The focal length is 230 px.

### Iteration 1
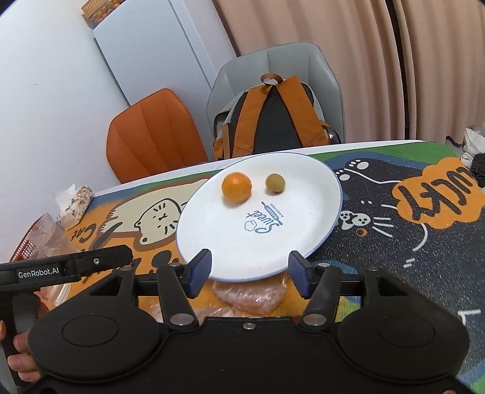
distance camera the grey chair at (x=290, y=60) 62.0 centimetres.
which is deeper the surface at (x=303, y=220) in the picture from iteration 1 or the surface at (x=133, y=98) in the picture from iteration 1 The surface at (x=133, y=98) in the picture from iteration 1.

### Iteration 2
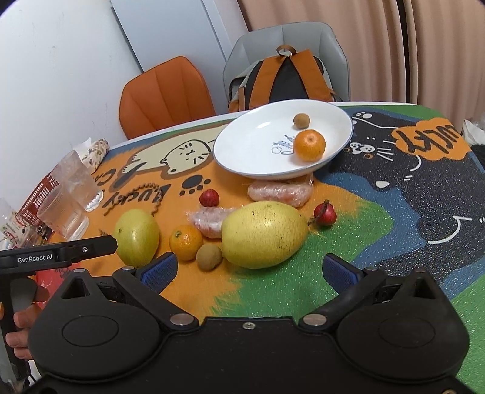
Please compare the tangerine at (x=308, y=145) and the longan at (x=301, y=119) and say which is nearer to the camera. The tangerine.

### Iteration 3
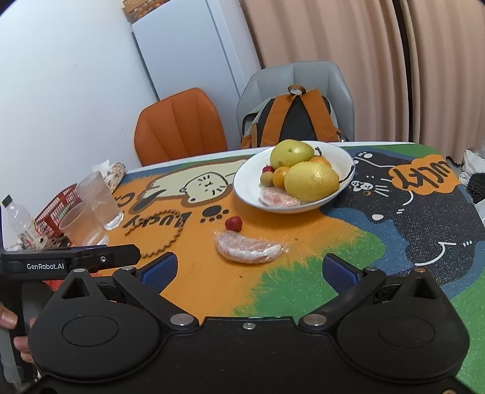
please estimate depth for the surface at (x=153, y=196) 52.7 centimetres.
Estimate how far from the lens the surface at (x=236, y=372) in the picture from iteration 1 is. 3.9 centimetres.
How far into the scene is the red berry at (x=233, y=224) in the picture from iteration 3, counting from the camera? 33.5 centimetres.
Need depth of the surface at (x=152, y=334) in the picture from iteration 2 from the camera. 4.7 centimetres.
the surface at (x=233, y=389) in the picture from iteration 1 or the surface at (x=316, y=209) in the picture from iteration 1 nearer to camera The surface at (x=233, y=389) in the picture from iteration 1.
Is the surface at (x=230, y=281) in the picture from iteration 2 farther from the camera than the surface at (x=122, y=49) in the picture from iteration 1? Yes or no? No.
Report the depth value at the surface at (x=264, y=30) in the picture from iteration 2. 70.5 centimetres.
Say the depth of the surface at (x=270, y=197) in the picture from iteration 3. 33.5 centimetres.
